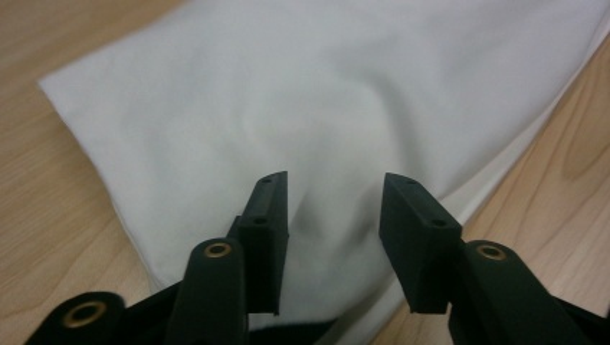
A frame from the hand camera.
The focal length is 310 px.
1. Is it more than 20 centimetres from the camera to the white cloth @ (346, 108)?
No
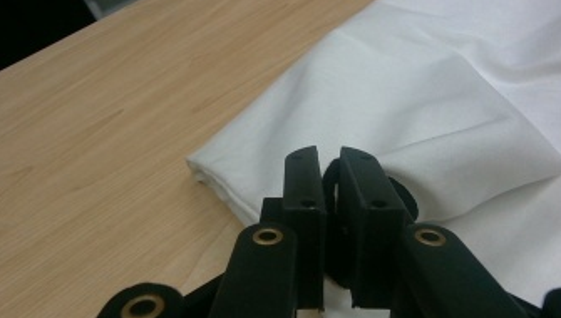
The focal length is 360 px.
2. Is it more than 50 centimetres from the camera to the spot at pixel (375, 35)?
No
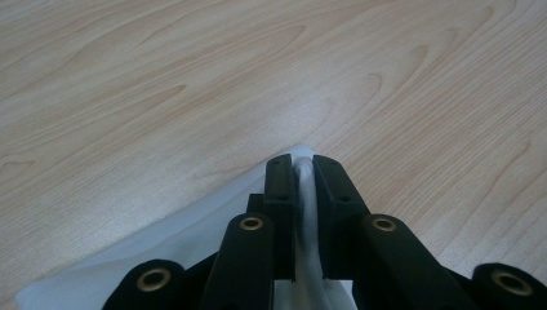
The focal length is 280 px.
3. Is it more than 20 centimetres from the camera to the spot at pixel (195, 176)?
No
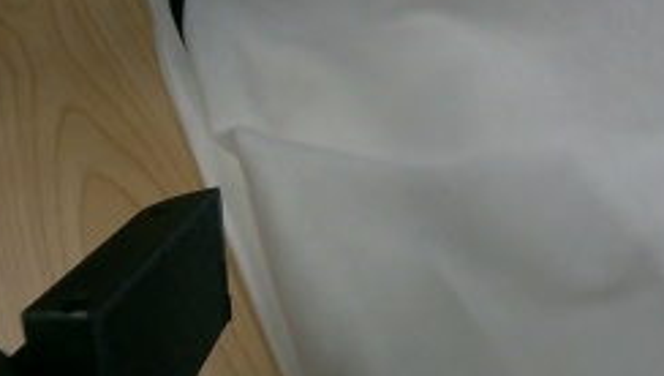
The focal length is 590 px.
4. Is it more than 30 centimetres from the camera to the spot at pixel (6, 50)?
No
